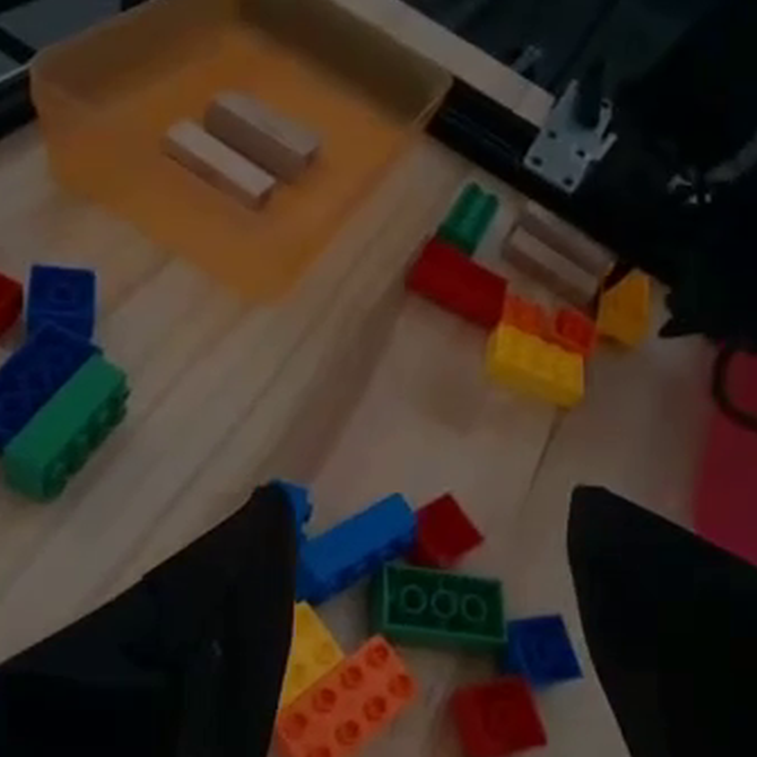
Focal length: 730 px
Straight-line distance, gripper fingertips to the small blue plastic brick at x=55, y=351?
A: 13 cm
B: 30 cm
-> B
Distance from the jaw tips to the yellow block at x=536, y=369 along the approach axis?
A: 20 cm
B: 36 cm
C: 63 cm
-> B
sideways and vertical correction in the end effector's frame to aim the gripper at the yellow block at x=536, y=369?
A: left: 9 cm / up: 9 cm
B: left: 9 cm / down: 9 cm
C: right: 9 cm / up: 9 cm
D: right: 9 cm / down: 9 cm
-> D
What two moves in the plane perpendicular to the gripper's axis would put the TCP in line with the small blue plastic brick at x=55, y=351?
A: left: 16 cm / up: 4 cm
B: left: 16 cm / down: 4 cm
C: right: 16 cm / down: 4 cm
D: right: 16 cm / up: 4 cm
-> B
